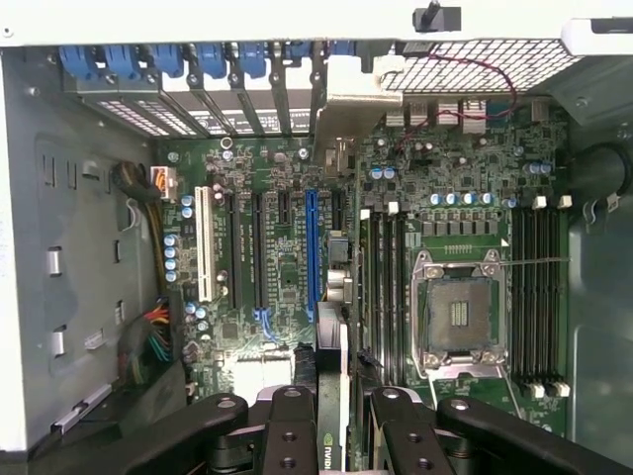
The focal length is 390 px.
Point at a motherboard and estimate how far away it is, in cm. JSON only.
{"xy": [451, 217], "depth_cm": 30.5}
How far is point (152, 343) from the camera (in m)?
0.265
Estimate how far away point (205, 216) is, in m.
0.292
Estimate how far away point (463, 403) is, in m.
0.095
